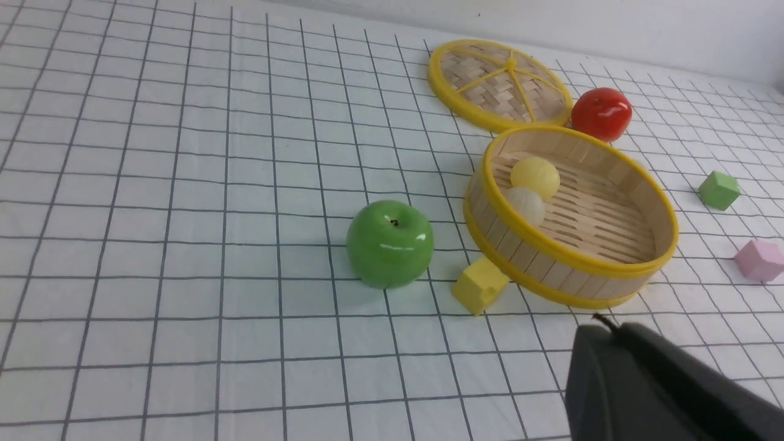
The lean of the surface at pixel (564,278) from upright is 0°.
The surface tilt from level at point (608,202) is 2°.
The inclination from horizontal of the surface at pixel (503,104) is 16°.
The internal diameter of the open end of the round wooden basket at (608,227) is 0.21 m.
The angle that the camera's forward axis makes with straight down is 46°.
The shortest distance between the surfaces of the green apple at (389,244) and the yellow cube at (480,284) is 0.04 m.
